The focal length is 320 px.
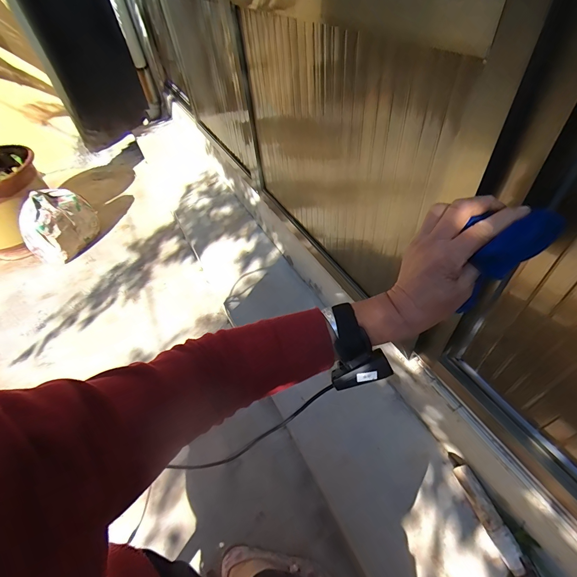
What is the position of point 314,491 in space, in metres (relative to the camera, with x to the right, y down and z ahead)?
(0.062, 0.486, 0.759)

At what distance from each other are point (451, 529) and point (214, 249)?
1.086 meters

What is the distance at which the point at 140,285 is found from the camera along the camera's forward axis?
131.7cm

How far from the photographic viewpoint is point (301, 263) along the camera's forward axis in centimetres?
102.6

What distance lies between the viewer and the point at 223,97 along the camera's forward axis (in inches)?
45.97

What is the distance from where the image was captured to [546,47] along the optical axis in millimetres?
268

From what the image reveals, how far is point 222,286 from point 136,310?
345 millimetres

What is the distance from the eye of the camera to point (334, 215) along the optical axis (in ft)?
4.194

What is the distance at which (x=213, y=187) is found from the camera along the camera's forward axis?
1455mm

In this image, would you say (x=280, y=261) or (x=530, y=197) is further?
(x=280, y=261)

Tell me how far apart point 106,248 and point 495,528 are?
1.700 metres

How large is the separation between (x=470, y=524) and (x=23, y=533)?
2.322 ft

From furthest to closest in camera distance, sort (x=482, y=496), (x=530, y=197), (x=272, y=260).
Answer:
(x=272, y=260) → (x=482, y=496) → (x=530, y=197)

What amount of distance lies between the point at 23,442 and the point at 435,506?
2.322 ft

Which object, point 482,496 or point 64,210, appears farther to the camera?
point 64,210

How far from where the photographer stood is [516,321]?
824 millimetres

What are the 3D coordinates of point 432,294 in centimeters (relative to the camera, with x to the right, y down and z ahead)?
(14.1, 0.6, 31.2)

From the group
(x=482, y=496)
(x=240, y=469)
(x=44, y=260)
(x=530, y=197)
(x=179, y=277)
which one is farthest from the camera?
(x=44, y=260)

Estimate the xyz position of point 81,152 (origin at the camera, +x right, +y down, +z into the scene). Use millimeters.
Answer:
(-1405, -925, 2159)

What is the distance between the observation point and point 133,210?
63.51 inches

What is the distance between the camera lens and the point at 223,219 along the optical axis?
1.297 m

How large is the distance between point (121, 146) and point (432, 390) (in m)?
2.387
